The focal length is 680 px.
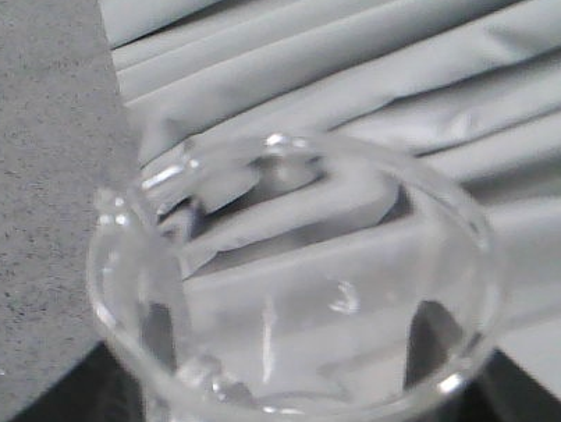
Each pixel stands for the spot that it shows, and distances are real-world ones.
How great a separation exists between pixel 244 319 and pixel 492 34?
476mm

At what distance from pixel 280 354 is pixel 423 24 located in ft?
1.602

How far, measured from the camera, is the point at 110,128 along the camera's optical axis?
0.622m

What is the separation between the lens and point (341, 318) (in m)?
0.145

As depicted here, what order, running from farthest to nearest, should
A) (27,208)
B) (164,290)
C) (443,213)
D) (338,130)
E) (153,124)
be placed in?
1. (153,124)
2. (338,130)
3. (443,213)
4. (27,208)
5. (164,290)

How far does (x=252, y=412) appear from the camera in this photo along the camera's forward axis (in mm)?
89

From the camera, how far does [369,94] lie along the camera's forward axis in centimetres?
56.2

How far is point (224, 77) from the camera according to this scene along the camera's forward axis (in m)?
0.612

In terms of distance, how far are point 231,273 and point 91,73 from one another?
0.529 metres

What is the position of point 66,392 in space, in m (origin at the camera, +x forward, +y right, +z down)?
(0.087, -0.026, 0.022)

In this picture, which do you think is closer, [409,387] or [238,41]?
[409,387]

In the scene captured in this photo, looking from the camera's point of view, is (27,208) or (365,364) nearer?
(365,364)

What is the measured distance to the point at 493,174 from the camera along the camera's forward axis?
54.6 cm

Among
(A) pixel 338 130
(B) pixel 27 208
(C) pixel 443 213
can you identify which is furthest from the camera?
(A) pixel 338 130

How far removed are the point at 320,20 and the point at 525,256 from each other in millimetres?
263

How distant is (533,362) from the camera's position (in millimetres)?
594

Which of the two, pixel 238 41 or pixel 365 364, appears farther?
pixel 238 41

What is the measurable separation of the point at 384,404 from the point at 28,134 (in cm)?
46.5

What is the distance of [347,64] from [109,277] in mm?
524

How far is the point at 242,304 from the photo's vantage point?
0.413 ft

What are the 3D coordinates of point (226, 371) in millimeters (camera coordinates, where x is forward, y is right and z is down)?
(116, -9, 26)

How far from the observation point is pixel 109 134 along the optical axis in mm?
619

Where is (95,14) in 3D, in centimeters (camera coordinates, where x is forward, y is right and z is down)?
(64.9, -17.7, -18.8)
